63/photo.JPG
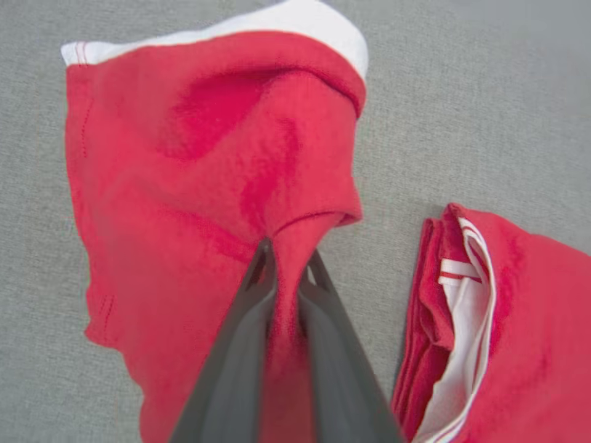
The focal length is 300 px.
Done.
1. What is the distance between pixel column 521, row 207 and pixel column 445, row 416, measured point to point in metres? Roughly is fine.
0.17 m
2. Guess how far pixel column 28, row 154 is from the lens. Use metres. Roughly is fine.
0.19 m
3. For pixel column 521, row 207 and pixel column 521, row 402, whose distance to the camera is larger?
pixel column 521, row 207
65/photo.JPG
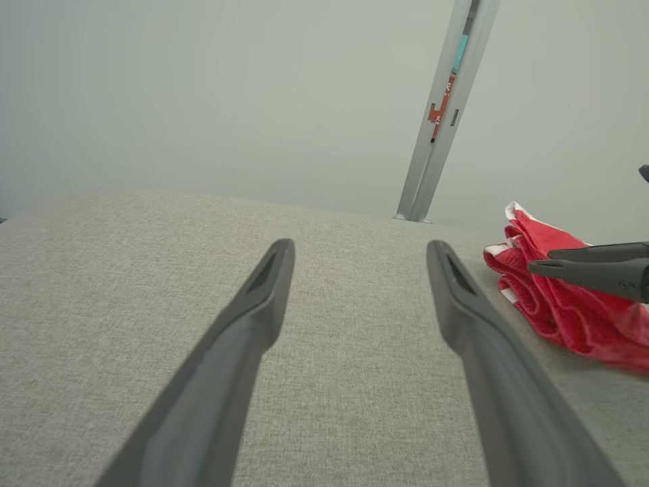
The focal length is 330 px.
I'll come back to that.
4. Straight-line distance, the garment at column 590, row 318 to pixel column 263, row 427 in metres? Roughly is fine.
0.27 m
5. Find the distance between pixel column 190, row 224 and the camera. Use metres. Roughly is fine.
0.38 m
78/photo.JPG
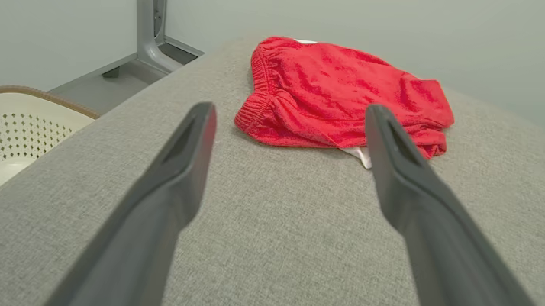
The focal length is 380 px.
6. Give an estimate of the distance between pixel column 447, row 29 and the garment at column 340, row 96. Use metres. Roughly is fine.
0.52 m
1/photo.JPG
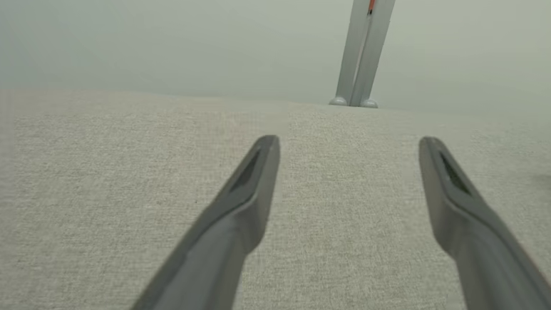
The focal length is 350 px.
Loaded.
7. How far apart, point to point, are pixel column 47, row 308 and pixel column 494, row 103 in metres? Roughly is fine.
0.86 m
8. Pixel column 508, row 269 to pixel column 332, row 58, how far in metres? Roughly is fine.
0.66 m
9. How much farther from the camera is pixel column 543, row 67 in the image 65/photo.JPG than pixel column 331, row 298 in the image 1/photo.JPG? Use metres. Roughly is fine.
0.42 m
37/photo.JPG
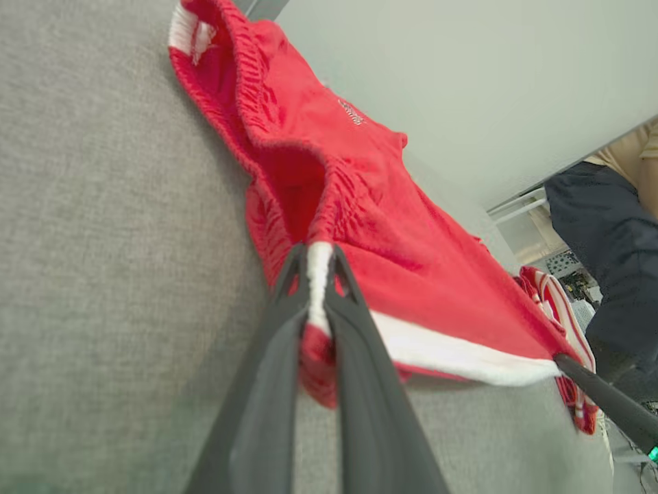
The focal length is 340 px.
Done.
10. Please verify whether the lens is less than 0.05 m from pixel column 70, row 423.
no
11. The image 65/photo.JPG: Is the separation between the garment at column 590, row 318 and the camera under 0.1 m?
no
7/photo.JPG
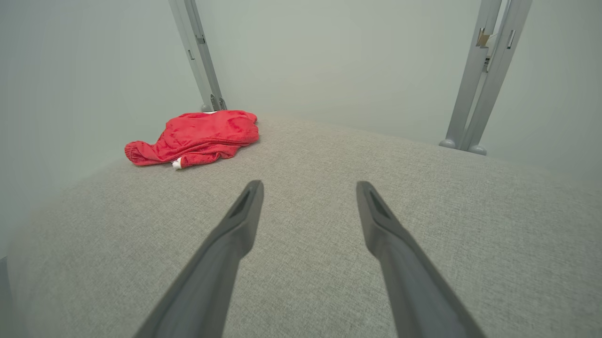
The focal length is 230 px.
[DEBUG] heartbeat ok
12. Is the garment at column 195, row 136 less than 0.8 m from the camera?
yes
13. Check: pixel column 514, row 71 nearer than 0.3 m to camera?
no
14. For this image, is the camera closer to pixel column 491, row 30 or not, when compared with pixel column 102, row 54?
yes
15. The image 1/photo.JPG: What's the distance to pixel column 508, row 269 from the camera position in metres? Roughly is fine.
0.06 m
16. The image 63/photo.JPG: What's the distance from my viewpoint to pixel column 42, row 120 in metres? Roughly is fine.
0.19 m
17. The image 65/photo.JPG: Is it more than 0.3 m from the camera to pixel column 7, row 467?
no
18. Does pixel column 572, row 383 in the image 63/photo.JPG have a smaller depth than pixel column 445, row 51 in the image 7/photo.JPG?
yes
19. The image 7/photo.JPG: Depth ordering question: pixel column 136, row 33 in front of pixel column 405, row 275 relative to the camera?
no
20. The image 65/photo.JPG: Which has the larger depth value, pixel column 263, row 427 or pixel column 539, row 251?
pixel column 539, row 251
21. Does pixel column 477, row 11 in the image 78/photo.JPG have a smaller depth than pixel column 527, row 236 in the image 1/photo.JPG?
no
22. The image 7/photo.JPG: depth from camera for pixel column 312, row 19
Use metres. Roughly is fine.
0.67 m
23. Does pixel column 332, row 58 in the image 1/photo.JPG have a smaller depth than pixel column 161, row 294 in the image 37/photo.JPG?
no
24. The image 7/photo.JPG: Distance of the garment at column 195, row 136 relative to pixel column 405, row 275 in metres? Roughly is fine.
0.41 m
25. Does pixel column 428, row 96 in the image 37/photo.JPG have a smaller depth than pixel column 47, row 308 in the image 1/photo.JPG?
no
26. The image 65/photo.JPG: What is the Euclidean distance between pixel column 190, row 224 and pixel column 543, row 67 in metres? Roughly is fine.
0.72 m
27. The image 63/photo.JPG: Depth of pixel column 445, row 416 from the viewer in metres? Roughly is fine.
0.18 m
